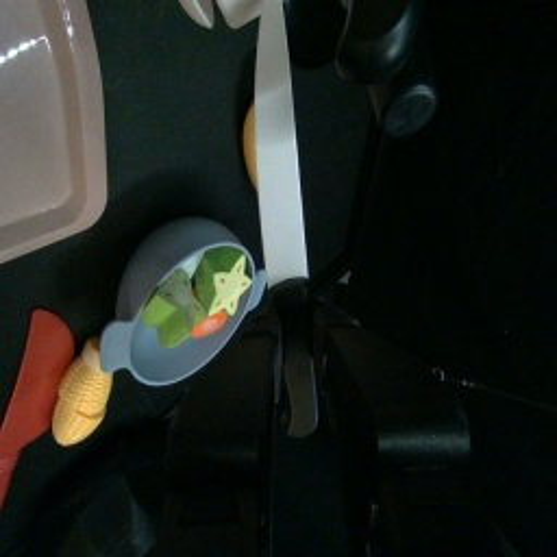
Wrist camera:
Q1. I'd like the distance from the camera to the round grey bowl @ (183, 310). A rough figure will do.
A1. roughly 25cm

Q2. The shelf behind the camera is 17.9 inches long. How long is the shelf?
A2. 17.9 inches

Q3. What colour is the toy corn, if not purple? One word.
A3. Yellow

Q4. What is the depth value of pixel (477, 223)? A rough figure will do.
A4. roughly 39cm

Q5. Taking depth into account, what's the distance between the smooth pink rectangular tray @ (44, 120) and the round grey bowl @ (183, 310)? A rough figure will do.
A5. roughly 12cm

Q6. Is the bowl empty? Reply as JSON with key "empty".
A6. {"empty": false}

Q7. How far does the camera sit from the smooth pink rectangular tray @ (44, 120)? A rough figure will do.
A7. roughly 19cm

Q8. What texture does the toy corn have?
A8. It has a bumpy surface with rows of kernels.

